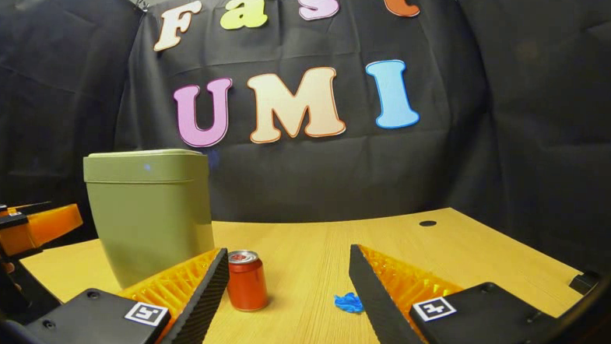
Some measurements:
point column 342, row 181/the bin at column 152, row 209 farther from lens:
Point column 342, row 181
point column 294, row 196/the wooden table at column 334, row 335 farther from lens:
Point column 294, row 196
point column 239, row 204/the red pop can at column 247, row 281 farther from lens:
Point column 239, row 204
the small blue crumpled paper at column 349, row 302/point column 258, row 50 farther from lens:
Point column 258, row 50
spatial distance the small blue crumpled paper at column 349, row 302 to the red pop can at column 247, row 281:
16 cm
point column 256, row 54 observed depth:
90 cm
